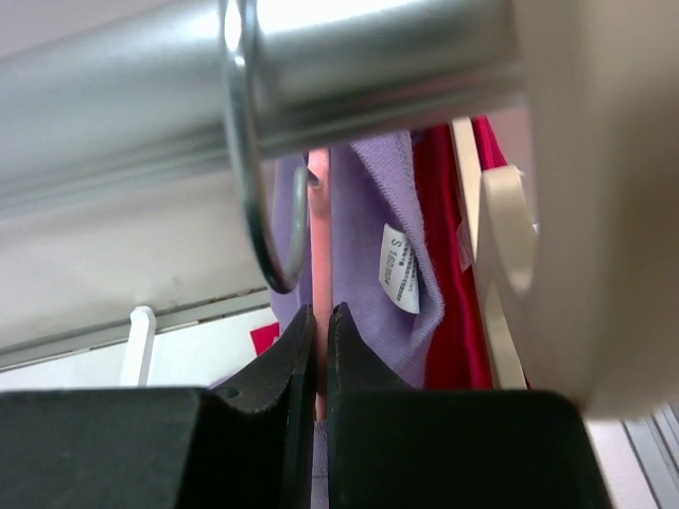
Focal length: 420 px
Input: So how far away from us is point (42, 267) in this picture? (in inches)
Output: 19.9 in
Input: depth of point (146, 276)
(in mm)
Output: 560 mm
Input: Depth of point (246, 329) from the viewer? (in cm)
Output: 58.5 cm
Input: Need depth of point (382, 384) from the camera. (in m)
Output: 0.080 m
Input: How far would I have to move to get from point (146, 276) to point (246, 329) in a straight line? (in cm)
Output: 15.1 cm
